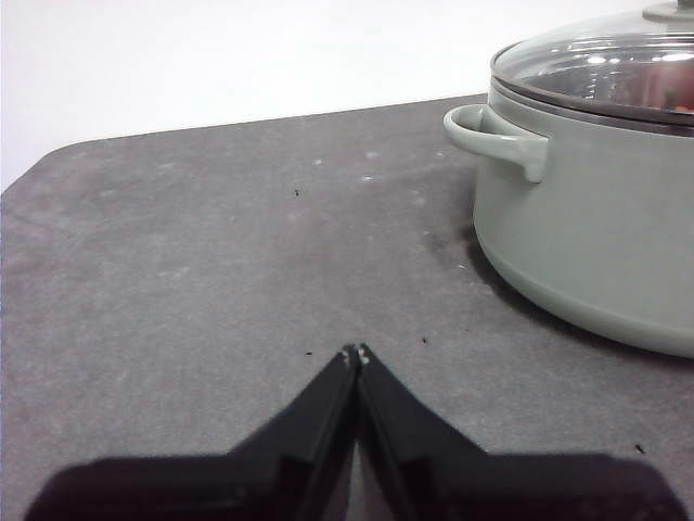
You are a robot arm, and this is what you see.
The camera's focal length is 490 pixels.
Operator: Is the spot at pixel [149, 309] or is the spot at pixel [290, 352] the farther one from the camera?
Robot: the spot at pixel [149, 309]
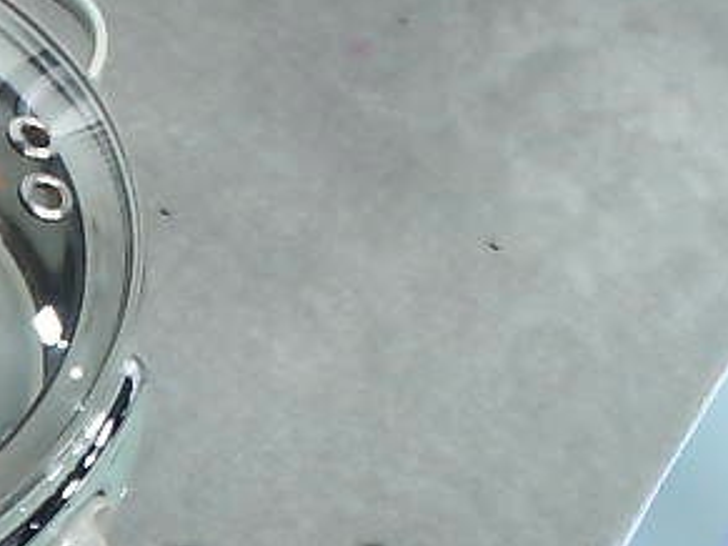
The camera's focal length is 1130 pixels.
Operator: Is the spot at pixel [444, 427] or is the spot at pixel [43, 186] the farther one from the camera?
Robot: the spot at pixel [444, 427]
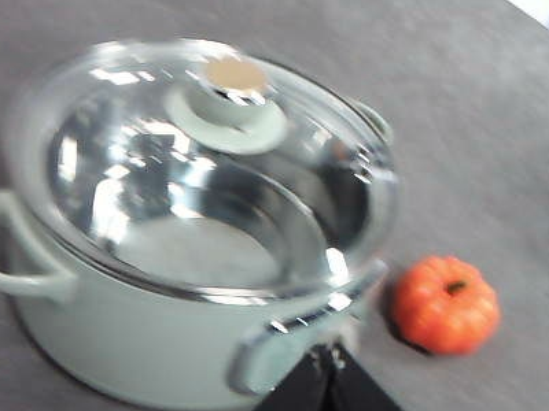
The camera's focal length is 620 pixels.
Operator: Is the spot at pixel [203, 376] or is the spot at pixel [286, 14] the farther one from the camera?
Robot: the spot at pixel [286, 14]
